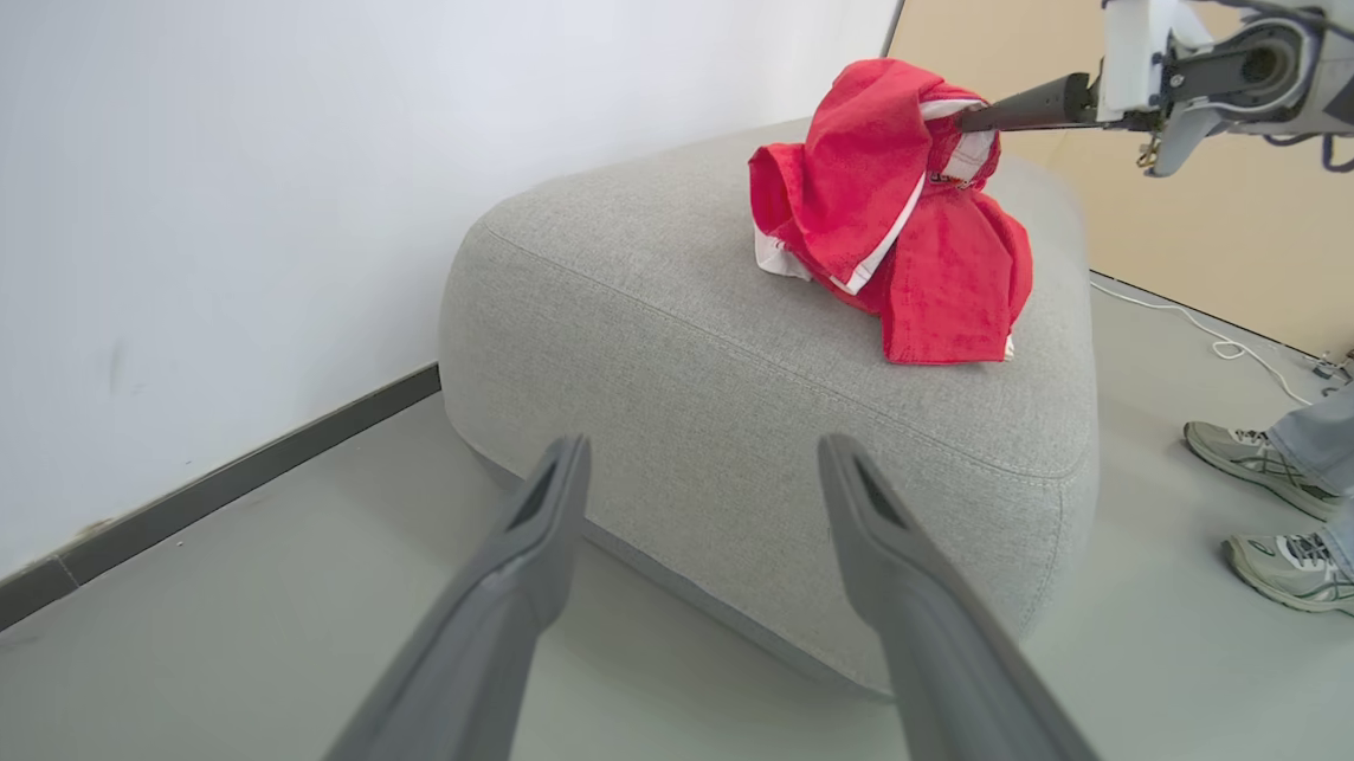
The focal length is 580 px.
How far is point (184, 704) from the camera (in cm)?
46.1
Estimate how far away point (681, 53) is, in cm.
91.2
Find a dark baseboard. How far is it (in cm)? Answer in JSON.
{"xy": [318, 437], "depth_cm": 68.1}
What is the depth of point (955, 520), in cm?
37.5
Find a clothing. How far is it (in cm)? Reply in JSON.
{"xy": [876, 215], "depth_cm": 38.3}
